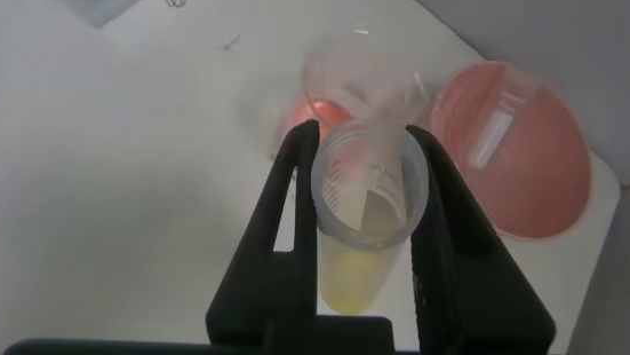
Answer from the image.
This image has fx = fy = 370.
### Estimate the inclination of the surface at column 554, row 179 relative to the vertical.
19 degrees

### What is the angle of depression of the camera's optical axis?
70 degrees

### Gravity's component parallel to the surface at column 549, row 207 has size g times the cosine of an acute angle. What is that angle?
18 degrees

